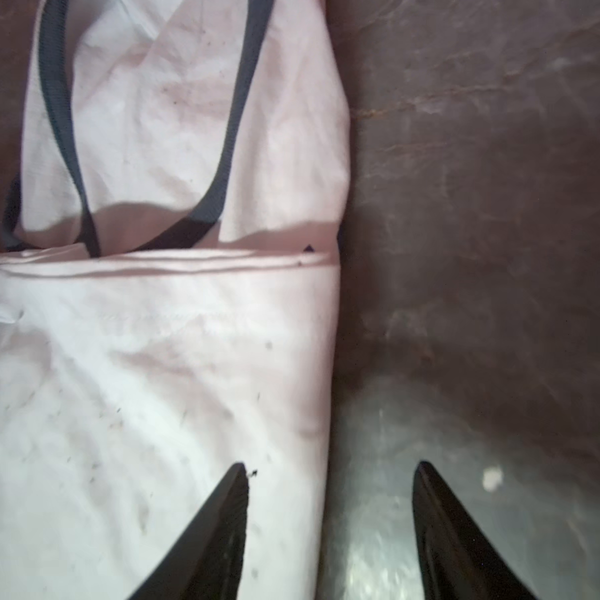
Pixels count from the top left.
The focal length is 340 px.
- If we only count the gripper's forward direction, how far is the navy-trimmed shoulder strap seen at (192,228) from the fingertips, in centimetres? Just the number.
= 9.7
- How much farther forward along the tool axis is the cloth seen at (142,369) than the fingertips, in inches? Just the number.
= 1.9
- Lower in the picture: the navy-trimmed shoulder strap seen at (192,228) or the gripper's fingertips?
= the gripper's fingertips
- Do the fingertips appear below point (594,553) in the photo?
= no
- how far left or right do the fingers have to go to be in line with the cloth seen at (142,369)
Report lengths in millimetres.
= 73 to the left
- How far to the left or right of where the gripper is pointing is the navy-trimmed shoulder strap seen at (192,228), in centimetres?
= 6.1 to the left
